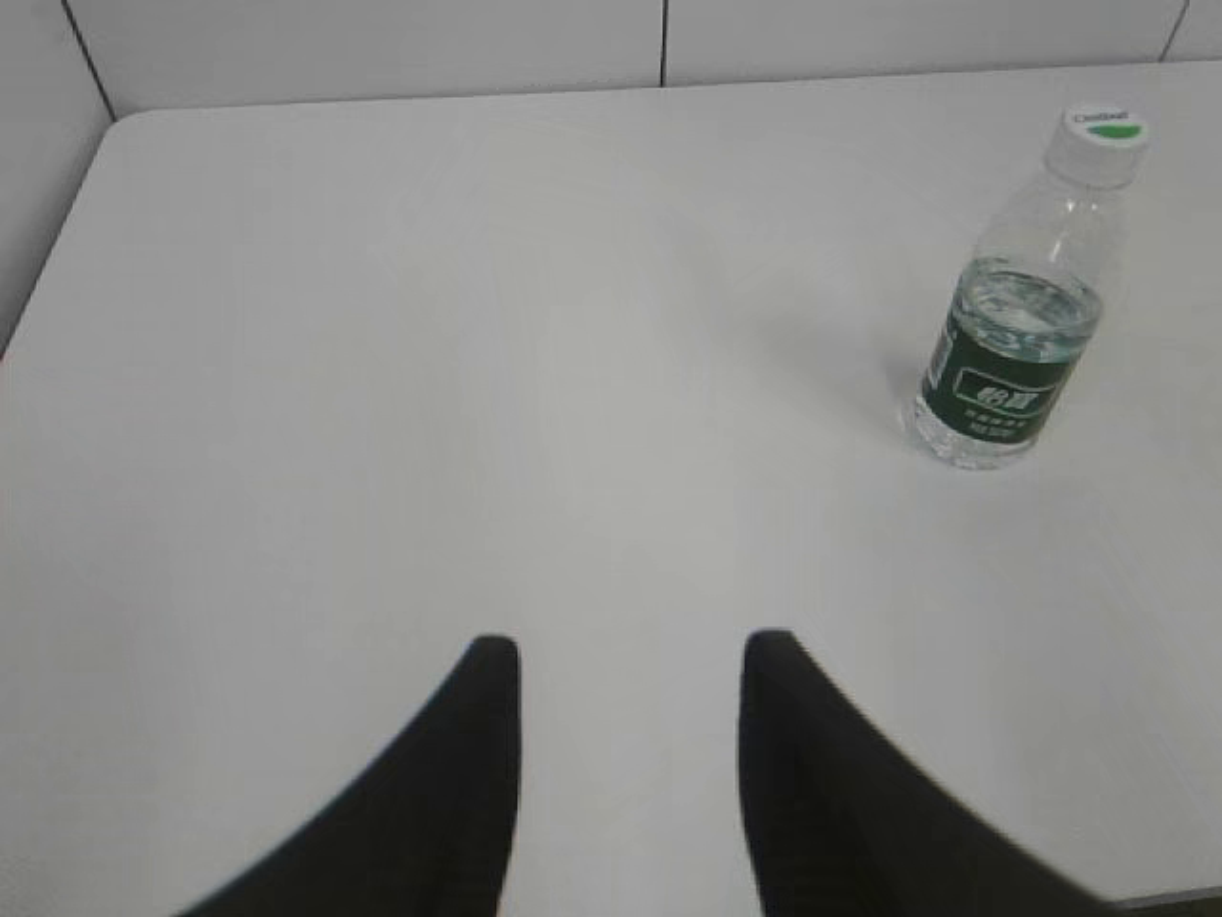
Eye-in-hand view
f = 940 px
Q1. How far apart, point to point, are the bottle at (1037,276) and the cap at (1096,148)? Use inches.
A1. It comes to 2.2 in.

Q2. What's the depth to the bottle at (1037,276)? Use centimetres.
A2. 39.2 cm, roughly.

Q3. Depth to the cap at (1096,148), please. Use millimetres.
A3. Estimated at 355 mm.

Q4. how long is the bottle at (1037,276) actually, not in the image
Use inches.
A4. close to 6.6 in

